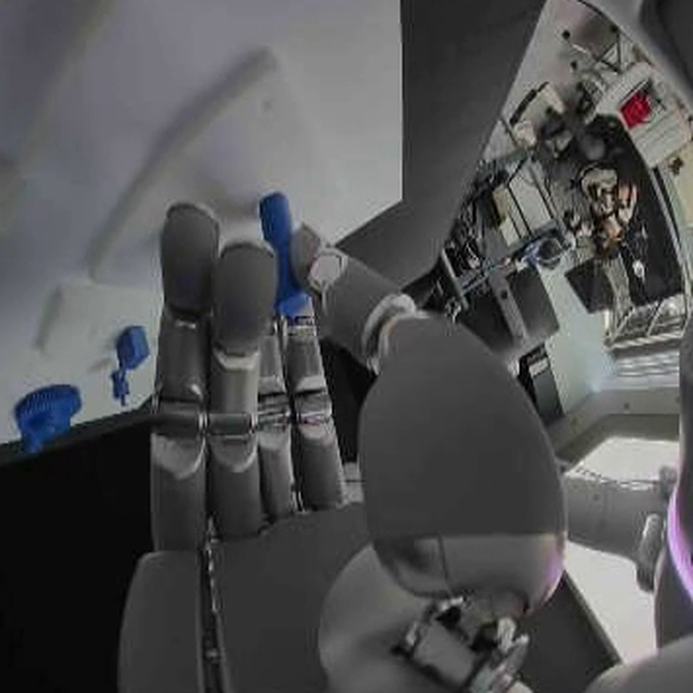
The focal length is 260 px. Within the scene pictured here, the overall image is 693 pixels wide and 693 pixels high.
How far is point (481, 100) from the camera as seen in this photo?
137 millimetres

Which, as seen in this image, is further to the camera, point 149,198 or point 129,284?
point 129,284

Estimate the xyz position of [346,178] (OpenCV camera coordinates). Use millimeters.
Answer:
(0, -82, 148)

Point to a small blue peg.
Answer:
(280,254)

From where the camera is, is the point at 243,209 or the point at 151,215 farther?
the point at 243,209

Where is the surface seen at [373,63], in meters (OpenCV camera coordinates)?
(0.012, -0.095, 0.085)

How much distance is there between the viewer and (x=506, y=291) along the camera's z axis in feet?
3.537

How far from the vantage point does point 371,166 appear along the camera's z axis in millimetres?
151

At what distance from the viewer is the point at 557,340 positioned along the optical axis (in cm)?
273.6

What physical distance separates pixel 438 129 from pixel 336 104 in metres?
0.095

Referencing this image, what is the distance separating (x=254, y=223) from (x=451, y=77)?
13.2 cm

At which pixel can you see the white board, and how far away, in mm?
(229,147), 86 mm

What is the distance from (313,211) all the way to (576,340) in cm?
384.2

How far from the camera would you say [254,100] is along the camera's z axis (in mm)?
76

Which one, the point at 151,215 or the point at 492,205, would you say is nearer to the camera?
the point at 151,215

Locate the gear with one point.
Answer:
(45, 412)

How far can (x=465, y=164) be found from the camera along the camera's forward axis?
0.699ft

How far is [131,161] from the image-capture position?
0.064 metres

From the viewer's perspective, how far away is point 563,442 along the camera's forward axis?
97.88 inches

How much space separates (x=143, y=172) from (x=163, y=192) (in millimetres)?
11
